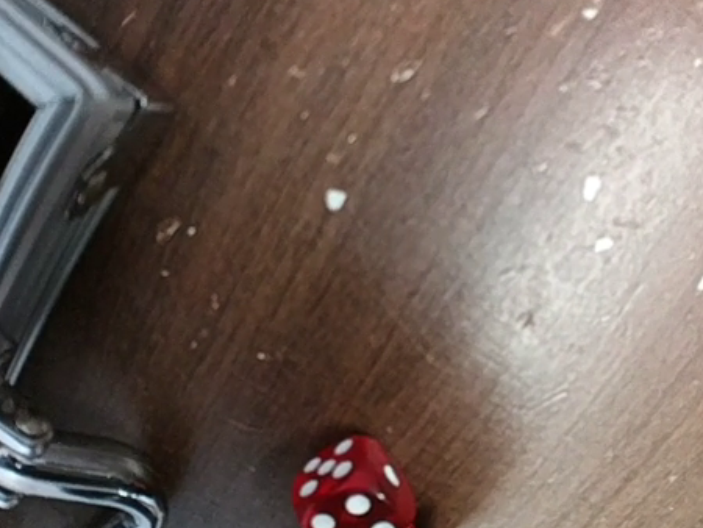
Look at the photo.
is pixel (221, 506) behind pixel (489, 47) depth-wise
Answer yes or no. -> Yes.
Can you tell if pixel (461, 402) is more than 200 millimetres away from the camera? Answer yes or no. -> No.
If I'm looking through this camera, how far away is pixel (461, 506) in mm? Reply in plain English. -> The distance from the camera to pixel (461, 506) comes out to 94 millimetres.
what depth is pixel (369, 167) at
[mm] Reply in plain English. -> The distance from the camera to pixel (369, 167) is 80 millimetres.
